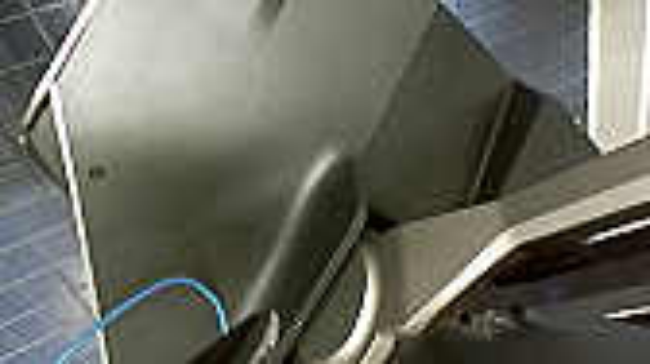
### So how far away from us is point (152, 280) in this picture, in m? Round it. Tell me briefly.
Point (152, 280) has a depth from the camera of 0.26 metres.

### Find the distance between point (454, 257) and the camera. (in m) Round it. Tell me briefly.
Point (454, 257) has a depth from the camera of 0.22 metres.

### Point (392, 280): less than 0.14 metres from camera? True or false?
False

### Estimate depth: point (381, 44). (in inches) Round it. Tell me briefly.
Point (381, 44) is at a depth of 12 inches.

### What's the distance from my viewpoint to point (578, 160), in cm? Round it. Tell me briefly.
The z-distance from the camera to point (578, 160) is 44 centimetres.

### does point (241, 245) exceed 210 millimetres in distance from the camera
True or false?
True

